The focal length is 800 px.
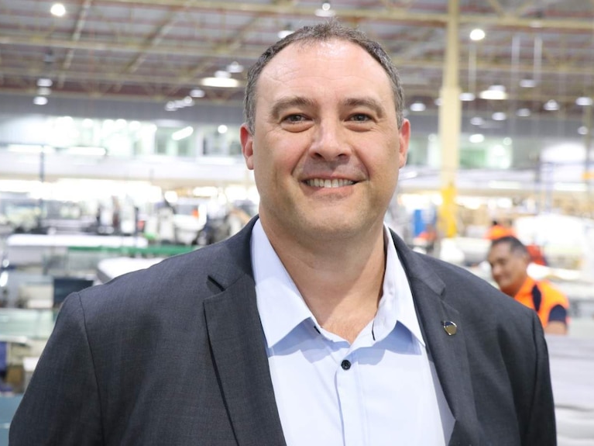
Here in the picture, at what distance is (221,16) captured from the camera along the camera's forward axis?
1786 centimetres

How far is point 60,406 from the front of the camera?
4.08 ft

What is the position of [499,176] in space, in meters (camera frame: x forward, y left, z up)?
(15.30, -3.86, 0.89)

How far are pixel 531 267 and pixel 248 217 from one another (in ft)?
9.48

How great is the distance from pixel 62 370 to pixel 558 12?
1727 centimetres

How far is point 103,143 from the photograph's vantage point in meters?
24.9

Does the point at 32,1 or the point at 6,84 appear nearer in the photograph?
the point at 32,1

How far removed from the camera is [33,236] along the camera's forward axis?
9.01 meters

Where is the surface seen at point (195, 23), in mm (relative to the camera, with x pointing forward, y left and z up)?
(17675, 2237, 4388)

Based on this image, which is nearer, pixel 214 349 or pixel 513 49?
pixel 214 349

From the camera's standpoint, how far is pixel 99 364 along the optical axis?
1248mm

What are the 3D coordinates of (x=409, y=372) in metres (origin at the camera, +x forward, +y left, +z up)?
(1.34, -0.19, -0.25)

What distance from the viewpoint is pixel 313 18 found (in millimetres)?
16312

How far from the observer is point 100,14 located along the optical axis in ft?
55.5

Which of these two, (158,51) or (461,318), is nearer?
(461,318)

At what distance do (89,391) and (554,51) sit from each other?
2120 cm

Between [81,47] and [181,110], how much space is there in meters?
8.00

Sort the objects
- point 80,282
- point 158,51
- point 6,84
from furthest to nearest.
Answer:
point 6,84 > point 158,51 > point 80,282

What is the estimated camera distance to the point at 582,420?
1584 mm

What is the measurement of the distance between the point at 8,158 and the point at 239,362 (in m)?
22.2

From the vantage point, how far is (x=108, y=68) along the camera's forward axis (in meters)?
23.9

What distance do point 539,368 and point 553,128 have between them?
29.9 m

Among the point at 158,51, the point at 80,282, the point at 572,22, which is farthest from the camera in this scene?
the point at 158,51
